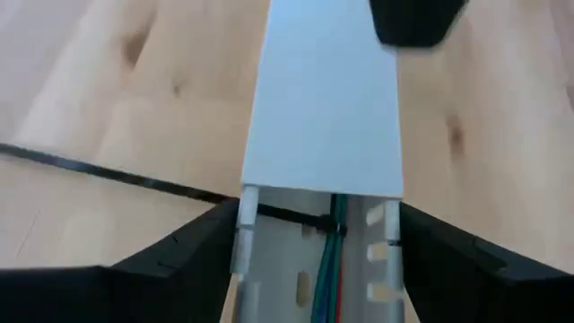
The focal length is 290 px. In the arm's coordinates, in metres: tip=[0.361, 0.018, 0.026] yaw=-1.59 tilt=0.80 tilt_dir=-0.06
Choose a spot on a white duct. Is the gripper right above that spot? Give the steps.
White duct: pixel (326, 117)
Going straight down, the gripper lands at: (316, 214)
Offset right in the picture ~ 0.002 m
Offset up in the picture ~ 0.027 m
Picture right, in the arm's axes = (cos(yaw), sin(yaw)) = (cos(-1.59), sin(-1.59)) = (-0.019, -1.000)
Picture up, in the arm's axes = (-sin(yaw), cos(yaw)) = (1.000, -0.019)
Move = offset right * picture right + offset up * picture up = 0.002 * (-0.019, -1.000) + 0.027 * (1.000, -0.019) = (0.027, -0.003) m
Goal = tip + move = (0.361, 0.018) + (0.027, -0.003) = (0.388, 0.015) m
Distance to move = sqrt(0.027**2 + (-0.003)**2) = 0.027 m
Lined up (within 0.02 m)? 0.027 >= 0.02, so no
